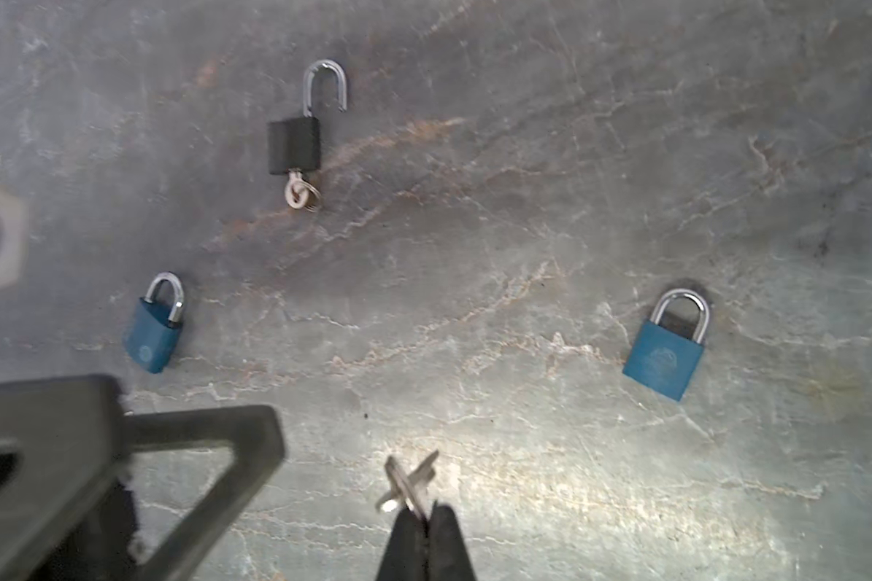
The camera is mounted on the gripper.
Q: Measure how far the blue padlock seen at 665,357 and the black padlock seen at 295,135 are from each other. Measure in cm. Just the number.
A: 22.1
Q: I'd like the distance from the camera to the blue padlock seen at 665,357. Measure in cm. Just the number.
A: 20.5
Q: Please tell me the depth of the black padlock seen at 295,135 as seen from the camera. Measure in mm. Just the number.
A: 288
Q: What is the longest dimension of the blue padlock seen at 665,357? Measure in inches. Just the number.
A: 1.7
